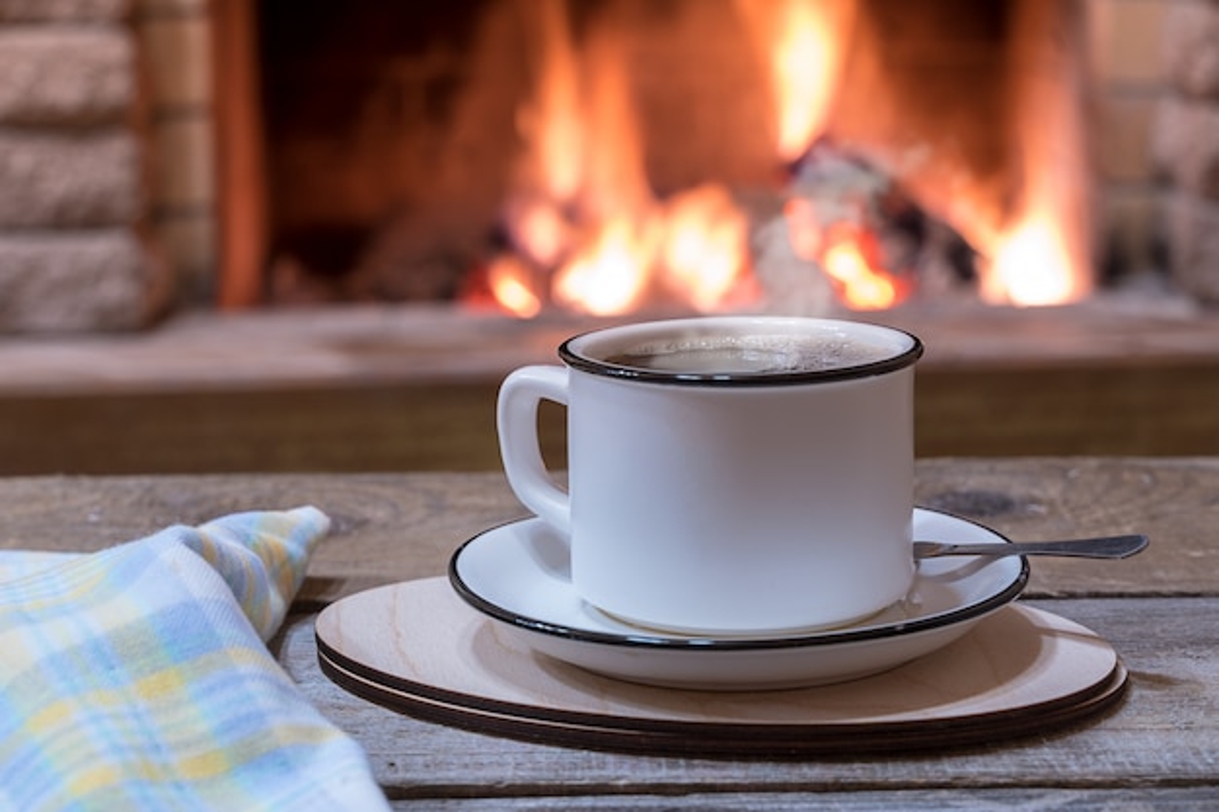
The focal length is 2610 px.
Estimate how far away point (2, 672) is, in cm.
64.3
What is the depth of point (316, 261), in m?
2.083
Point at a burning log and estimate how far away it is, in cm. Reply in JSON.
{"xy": [853, 240], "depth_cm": 196.8}
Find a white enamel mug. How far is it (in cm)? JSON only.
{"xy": [729, 468], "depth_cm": 65.1}
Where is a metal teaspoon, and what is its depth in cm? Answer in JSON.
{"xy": [1040, 548], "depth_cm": 70.3}
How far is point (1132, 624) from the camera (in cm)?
73.2
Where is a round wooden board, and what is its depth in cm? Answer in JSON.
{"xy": [614, 713], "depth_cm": 64.1}
